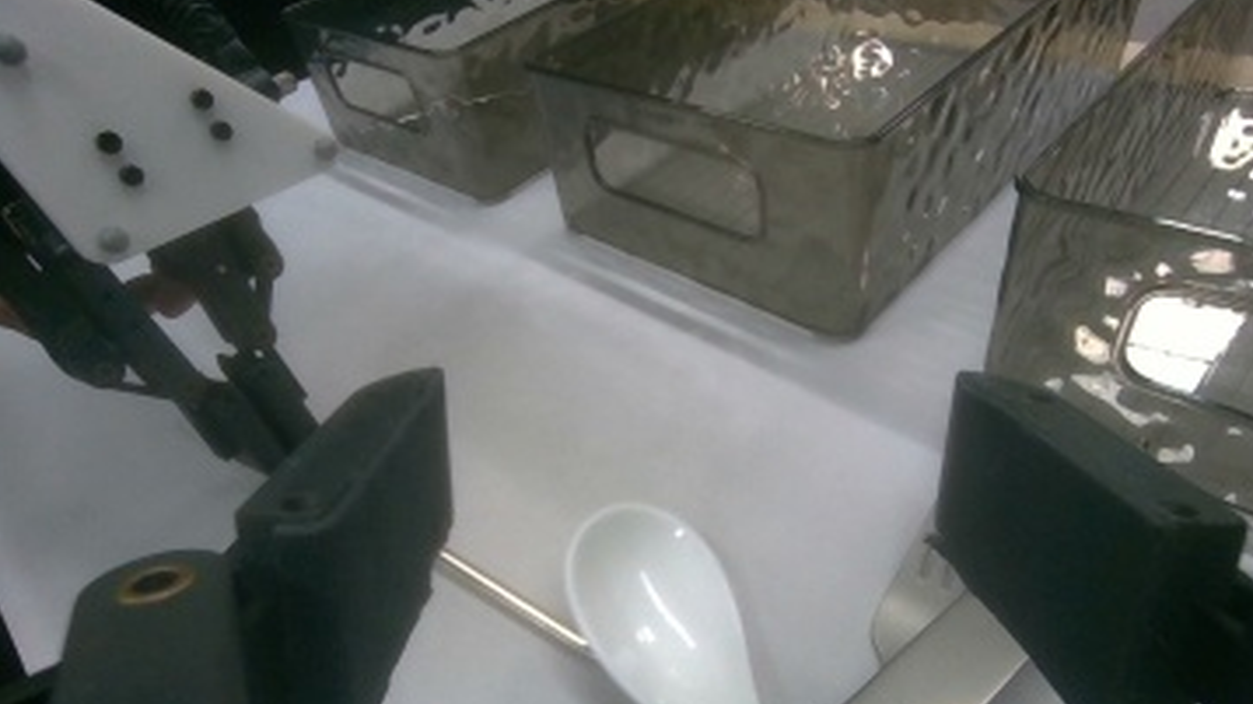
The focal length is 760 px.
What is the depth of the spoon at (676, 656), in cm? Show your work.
Physical span ≈ 3.3 cm
Edge pixels: (622, 684), (741, 625)
Span in pixels = √((741 − 622)² + (684 − 625)²) = 133 px
Distance = focal length × physical span / span in pixels = 760 × 3.3 / 133 = 18.9 cm
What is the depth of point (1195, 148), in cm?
32.3
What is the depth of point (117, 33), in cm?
15.1
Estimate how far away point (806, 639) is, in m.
0.191
